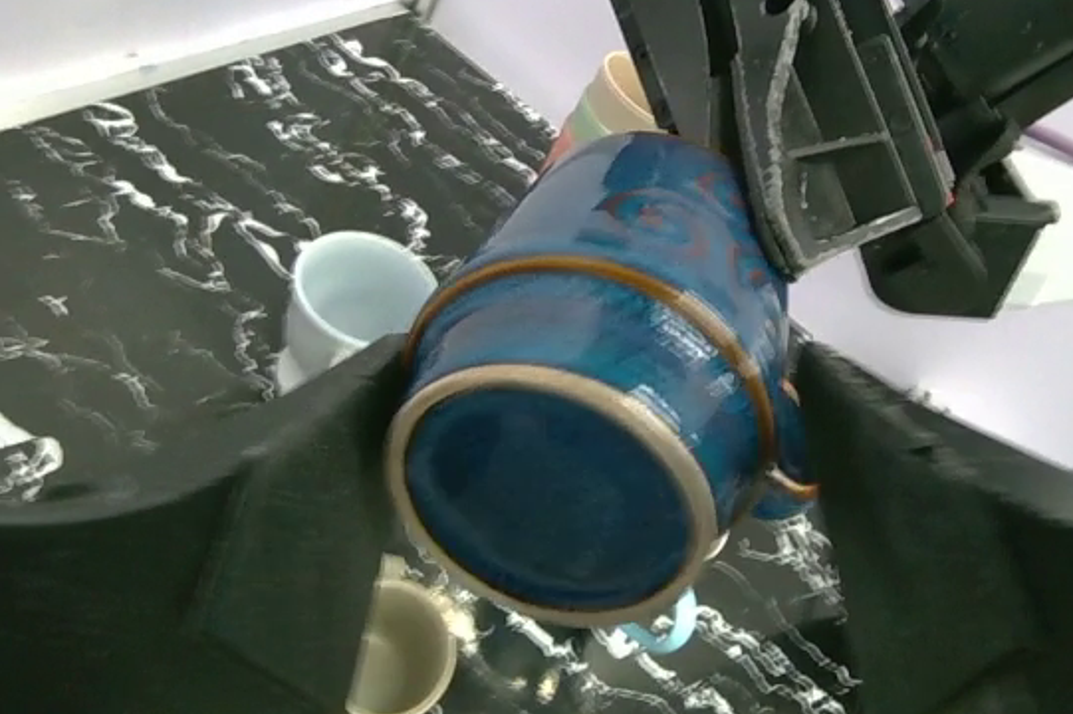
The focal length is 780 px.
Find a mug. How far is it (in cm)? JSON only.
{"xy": [586, 425], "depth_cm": 10.6}
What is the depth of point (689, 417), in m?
0.11
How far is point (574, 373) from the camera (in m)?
0.10
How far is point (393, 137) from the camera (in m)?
0.70
